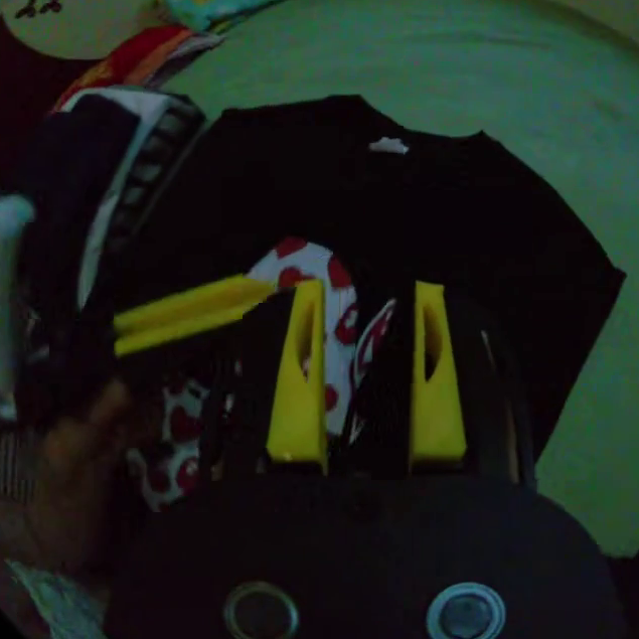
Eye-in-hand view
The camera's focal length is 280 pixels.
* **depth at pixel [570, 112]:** 0.275 m
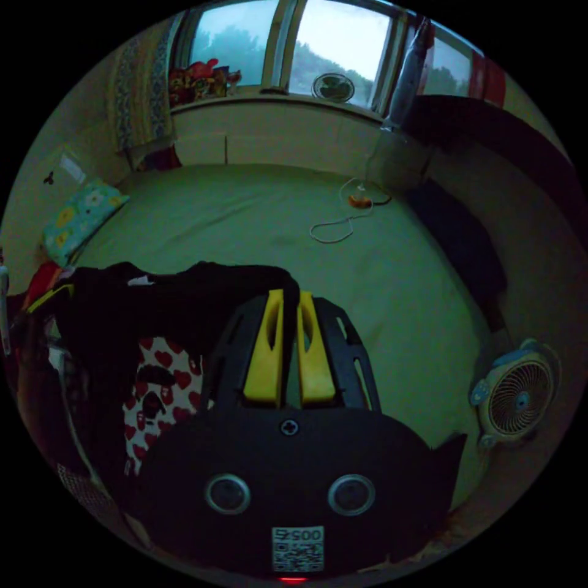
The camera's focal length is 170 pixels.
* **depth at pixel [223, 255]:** 0.541 m
